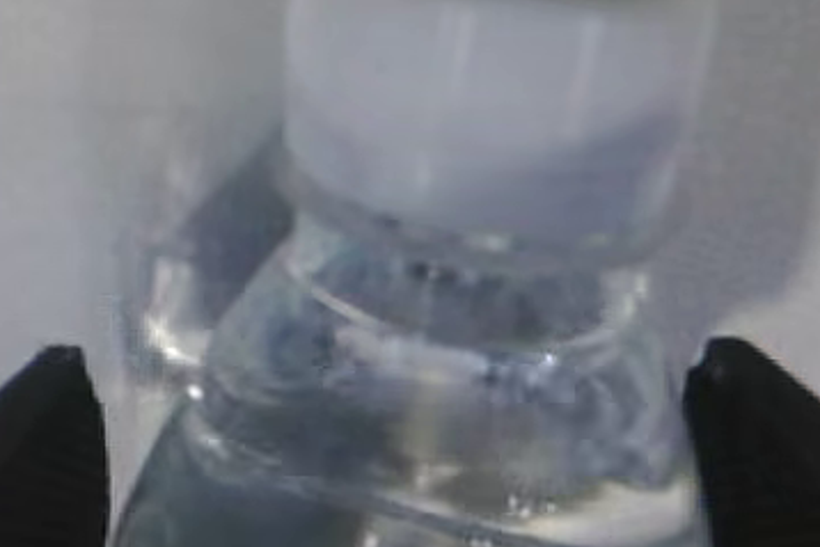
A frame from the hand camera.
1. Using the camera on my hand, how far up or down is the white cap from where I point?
1.4 inches up
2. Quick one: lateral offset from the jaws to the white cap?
0.4 inches to the right
